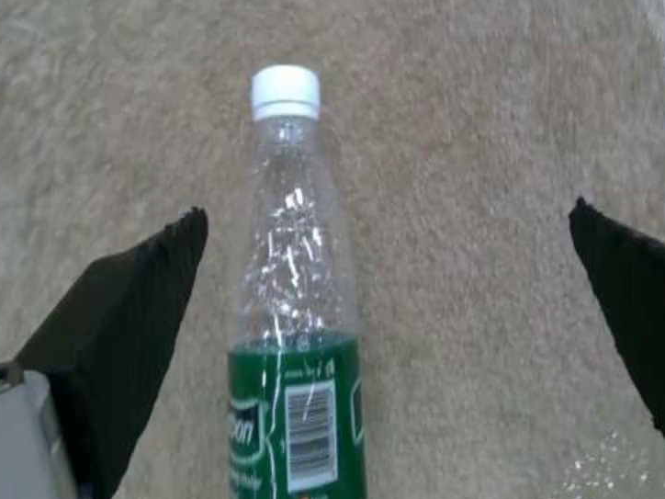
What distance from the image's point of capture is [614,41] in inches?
9.28

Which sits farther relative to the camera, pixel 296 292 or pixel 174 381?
pixel 174 381

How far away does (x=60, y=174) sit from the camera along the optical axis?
0.23 m

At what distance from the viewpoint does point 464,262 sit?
24.2 centimetres

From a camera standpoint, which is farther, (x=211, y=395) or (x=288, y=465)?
(x=211, y=395)

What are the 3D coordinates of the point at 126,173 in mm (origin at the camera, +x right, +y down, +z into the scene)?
(-106, -30, 234)

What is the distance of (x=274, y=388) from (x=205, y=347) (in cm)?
6.9

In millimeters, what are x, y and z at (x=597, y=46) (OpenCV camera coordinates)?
(147, -84, 236)

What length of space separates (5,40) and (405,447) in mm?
261

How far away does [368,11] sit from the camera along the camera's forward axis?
231 millimetres

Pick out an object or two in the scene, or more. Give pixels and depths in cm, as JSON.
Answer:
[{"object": "bottle", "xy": [295, 300], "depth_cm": 19.6}]

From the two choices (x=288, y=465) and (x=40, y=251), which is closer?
(x=288, y=465)

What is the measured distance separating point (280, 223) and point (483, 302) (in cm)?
11.8

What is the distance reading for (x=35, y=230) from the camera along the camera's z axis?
0.23 meters

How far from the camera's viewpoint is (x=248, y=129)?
23.4 centimetres

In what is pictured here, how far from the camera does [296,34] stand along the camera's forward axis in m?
0.23

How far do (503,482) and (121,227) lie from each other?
233 mm

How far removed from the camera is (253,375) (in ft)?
0.62
